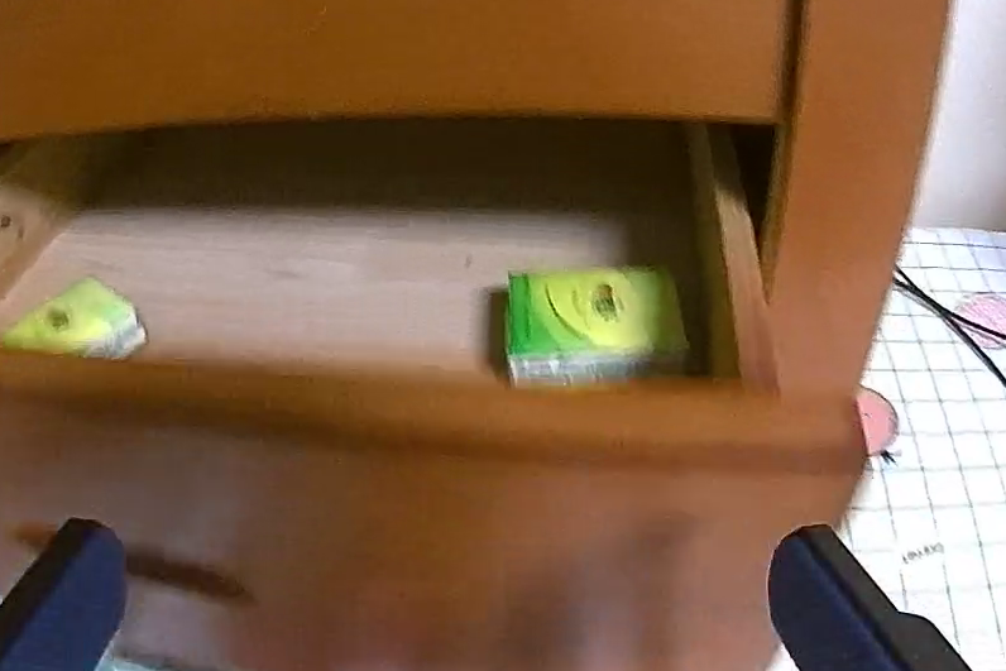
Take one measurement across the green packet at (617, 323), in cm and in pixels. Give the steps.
True size: about 6.5 cm
Edge pixels: (505, 331), (682, 319)
Size in pixels = sqrt((682 - 505)^2 + (331 - 319)^2) = 177 px
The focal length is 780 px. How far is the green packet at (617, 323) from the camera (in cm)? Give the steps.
Distance = focal length * true size / size in pixels = 780 * 6.5 / 177 = 28.6 cm
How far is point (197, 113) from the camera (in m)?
0.258
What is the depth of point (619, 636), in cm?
18.4
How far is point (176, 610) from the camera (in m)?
0.227
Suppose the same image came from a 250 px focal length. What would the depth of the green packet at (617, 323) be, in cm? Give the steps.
Distance = focal length * true size / size in pixels = 250 * 6.5 / 177 = 9.2 cm
